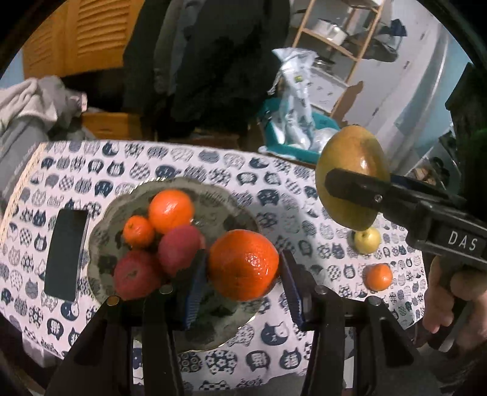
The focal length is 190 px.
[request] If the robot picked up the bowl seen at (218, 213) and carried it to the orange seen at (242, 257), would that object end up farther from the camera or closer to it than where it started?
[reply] closer
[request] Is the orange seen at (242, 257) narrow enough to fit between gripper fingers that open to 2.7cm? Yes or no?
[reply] no
